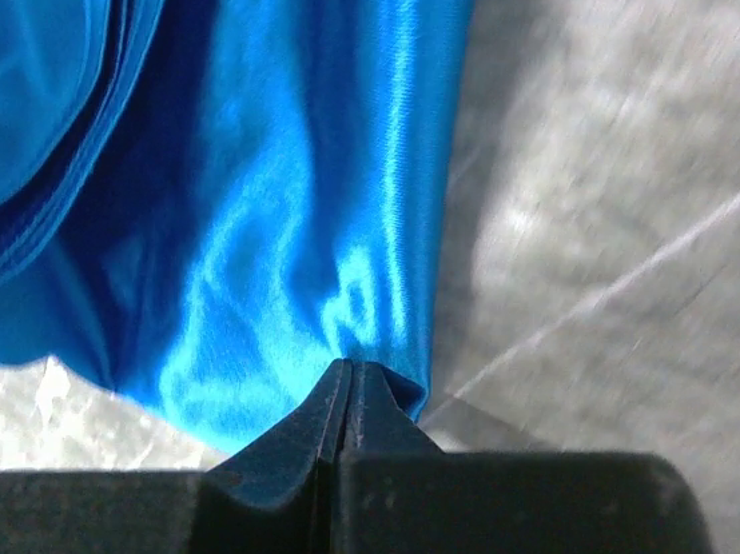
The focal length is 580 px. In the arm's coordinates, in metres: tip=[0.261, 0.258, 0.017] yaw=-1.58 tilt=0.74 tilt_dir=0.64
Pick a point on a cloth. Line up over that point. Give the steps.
Cloth: pixel (154, 212)
Where the gripper would land: (369, 364)
Gap right in the picture ≈ -0.071 m
Gap up in the picture ≈ 0.035 m
Picture right, in the arm's axes = (cos(yaw), sin(yaw)) = (cos(-1.58), sin(-1.58)) = (-0.009, -1.000)
Picture up, in the arm's axes = (-sin(yaw), cos(yaw)) = (1.000, -0.009)
Move = gap right · picture right + gap up · picture up = -0.071 · (-0.009, -1.000) + 0.035 · (1.000, -0.009) = (0.036, 0.071) m
New position = tip + move = (0.261, 0.258) + (0.036, 0.071) = (0.297, 0.329) m
Distance to move = √(0.036² + 0.071²) = 0.080 m
Lined up already (within 0.02 m)? 0.080 ≥ 0.02, so no
